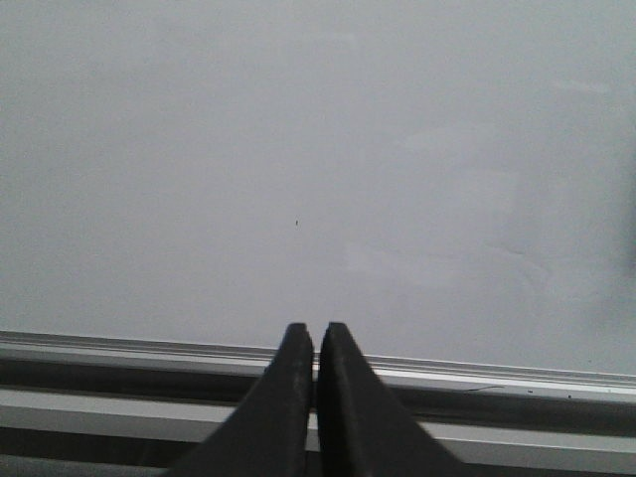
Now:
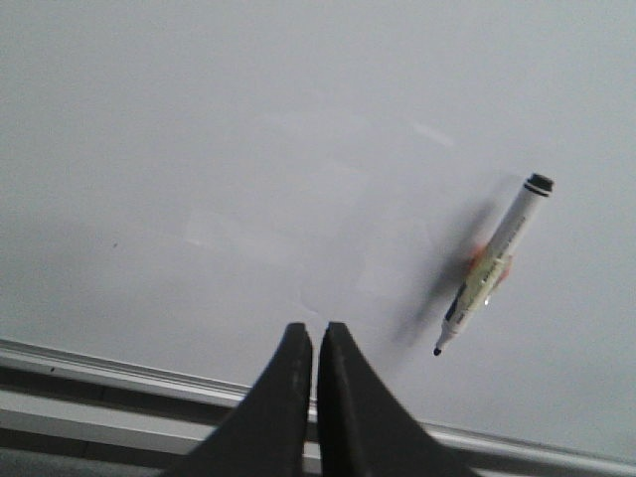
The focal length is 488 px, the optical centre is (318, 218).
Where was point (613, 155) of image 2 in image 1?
out of view
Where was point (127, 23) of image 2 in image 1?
out of view
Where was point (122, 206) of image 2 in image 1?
[294, 180]
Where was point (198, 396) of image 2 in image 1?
[410, 382]
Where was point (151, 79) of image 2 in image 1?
[296, 43]
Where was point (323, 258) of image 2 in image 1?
[509, 188]
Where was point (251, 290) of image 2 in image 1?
[438, 244]
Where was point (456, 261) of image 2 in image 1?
out of view
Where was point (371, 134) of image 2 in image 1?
[526, 27]
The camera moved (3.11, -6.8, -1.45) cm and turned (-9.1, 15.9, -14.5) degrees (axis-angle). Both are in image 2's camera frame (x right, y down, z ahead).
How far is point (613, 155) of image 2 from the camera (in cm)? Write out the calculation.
Same point in image 1: out of view, so can't triangulate
Depth by eye ≈ 29.0 cm
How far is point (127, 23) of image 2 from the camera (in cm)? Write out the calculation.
Same point in image 1: out of view, so can't triangulate
Depth by eye ≈ 22.5 cm
